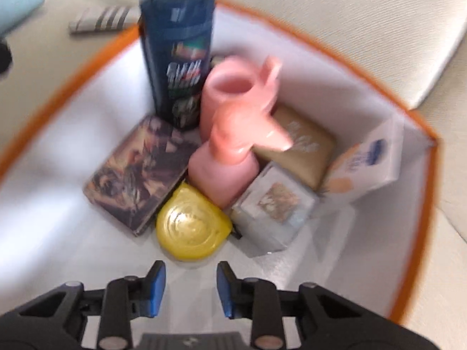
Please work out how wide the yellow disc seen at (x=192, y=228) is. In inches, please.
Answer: 2.2
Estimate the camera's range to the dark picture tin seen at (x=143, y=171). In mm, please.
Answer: 223
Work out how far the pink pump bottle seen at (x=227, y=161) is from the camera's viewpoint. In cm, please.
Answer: 18.4
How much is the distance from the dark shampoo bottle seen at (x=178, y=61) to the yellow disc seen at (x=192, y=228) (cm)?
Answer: 12.7
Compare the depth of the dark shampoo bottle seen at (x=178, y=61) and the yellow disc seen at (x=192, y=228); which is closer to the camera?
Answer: dark shampoo bottle
